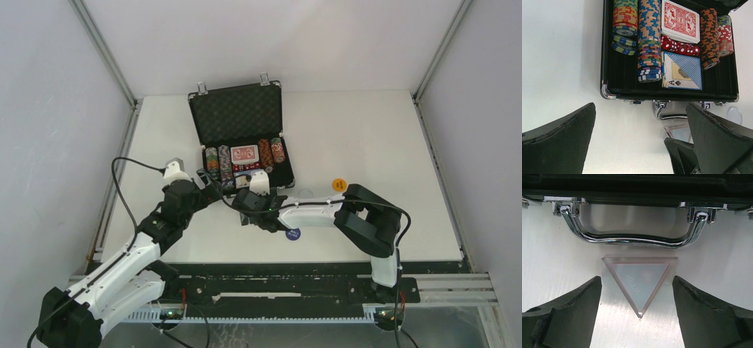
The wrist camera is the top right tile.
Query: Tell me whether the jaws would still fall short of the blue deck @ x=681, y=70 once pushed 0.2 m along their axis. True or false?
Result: False
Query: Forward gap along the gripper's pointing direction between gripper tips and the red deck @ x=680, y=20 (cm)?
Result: About 20.9 cm
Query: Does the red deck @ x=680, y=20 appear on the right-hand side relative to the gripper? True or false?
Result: True
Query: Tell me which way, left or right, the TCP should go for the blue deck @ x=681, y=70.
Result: Right
